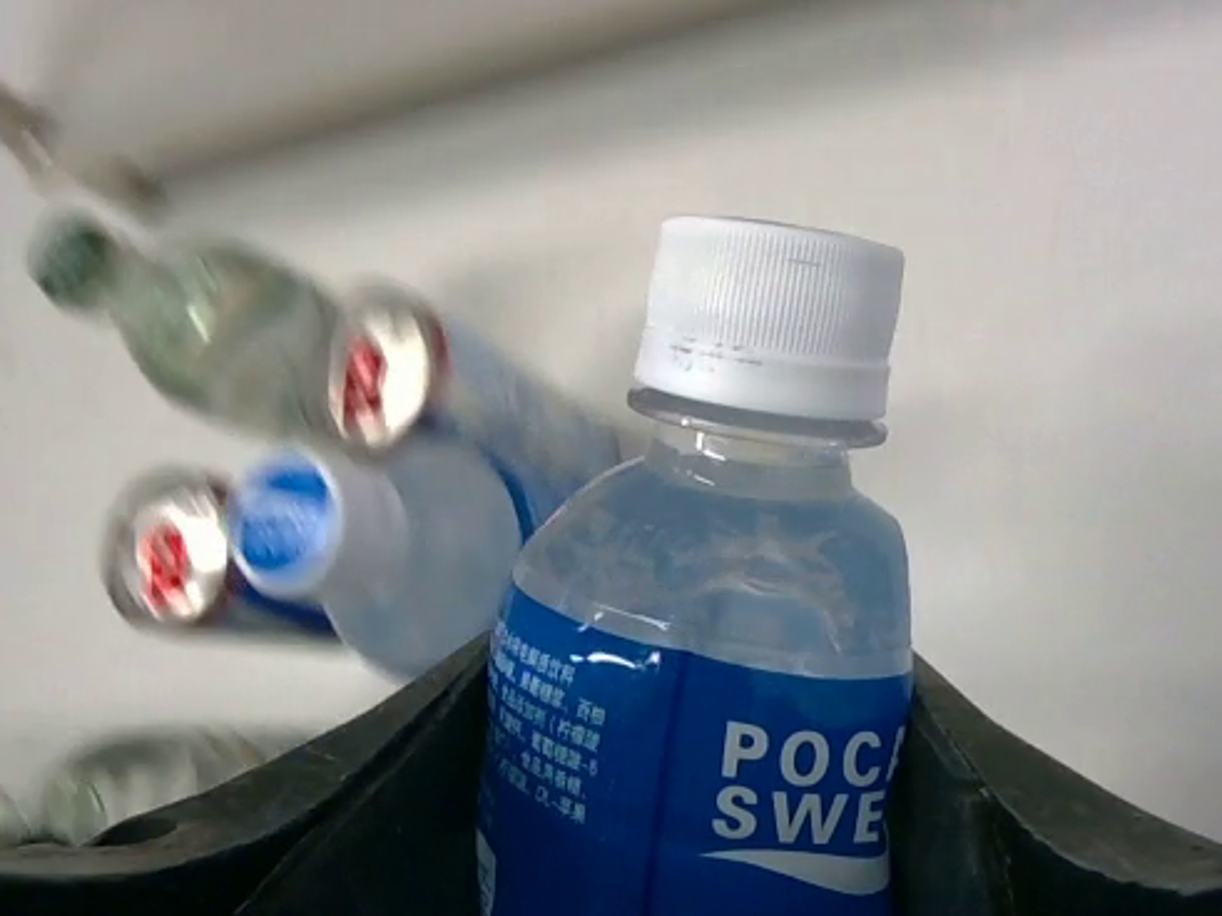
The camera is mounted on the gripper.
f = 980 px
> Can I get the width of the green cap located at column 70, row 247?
0.024 metres.
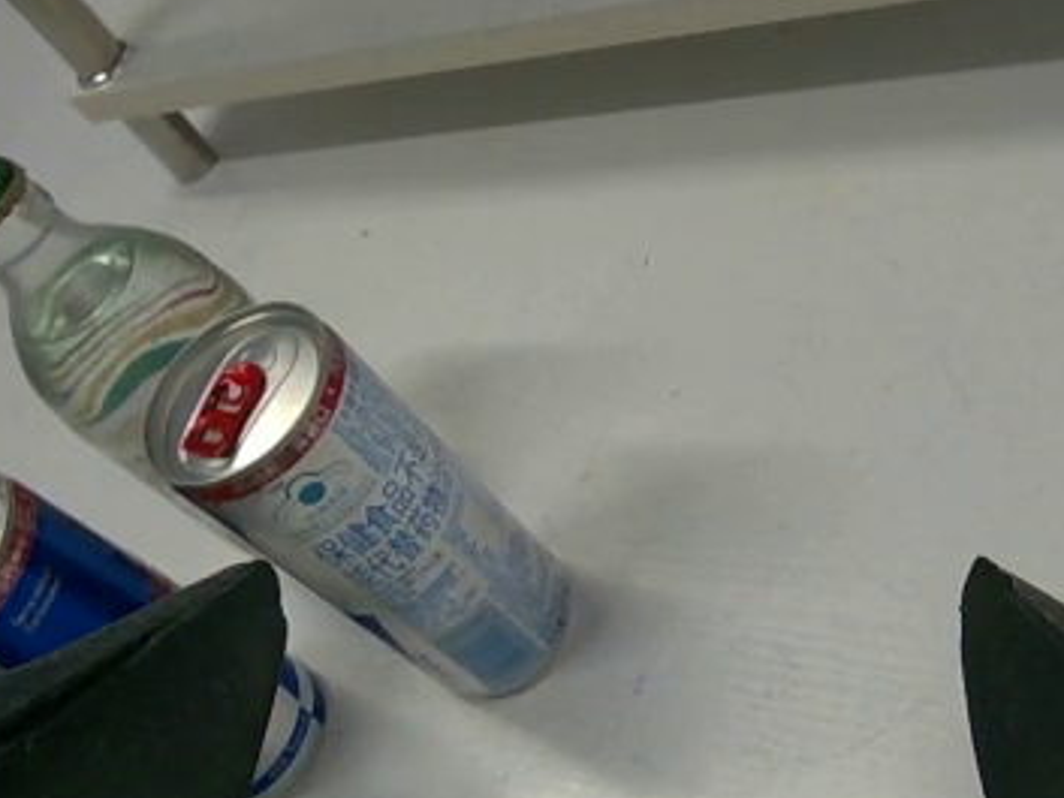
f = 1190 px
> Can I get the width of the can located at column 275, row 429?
0.048 metres.
